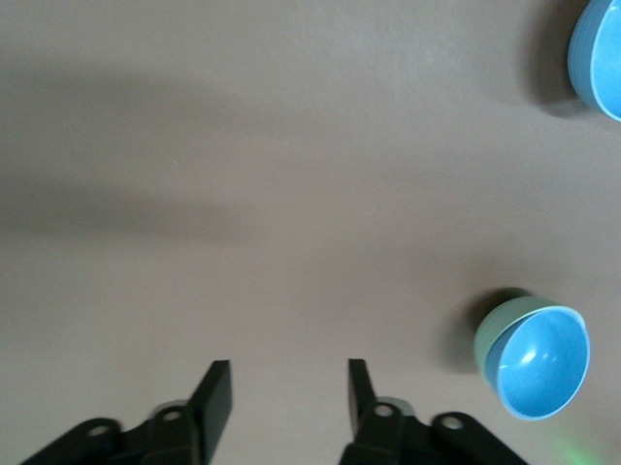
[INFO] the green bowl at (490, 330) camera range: 0.43 m
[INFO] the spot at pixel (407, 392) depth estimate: 0.51 m
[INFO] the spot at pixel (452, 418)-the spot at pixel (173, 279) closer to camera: the spot at pixel (452, 418)
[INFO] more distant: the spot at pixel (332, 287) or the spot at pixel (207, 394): the spot at pixel (332, 287)
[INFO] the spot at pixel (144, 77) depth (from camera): 0.29 m
